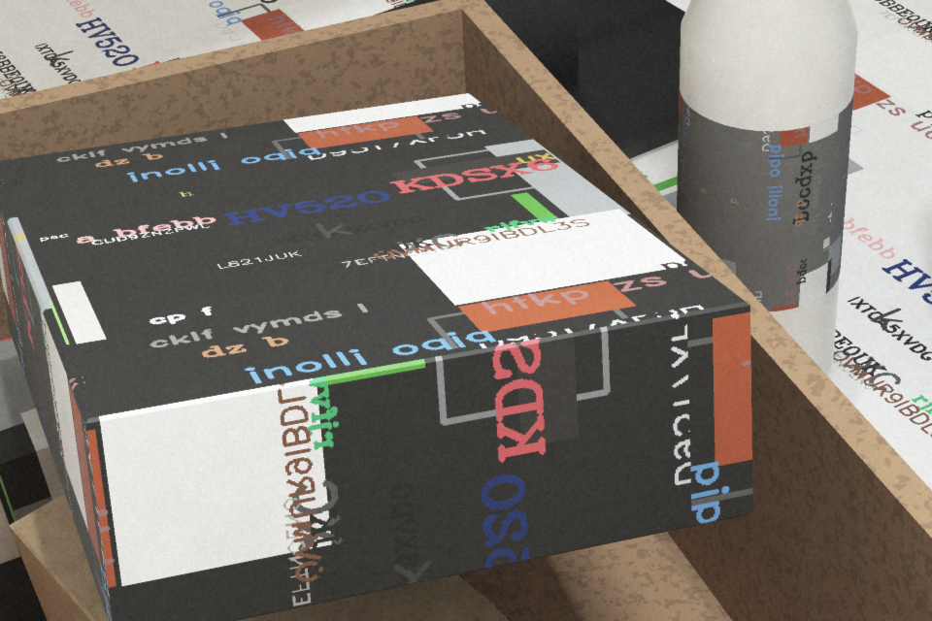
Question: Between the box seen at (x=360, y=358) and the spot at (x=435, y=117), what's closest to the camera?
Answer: The box seen at (x=360, y=358).

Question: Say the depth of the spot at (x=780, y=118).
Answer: 71.1 cm.

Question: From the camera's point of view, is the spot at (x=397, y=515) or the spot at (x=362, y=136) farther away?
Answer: The spot at (x=362, y=136).

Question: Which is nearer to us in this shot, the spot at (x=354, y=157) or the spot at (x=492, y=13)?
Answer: The spot at (x=354, y=157).

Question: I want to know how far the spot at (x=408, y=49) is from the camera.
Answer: 78.4 cm.

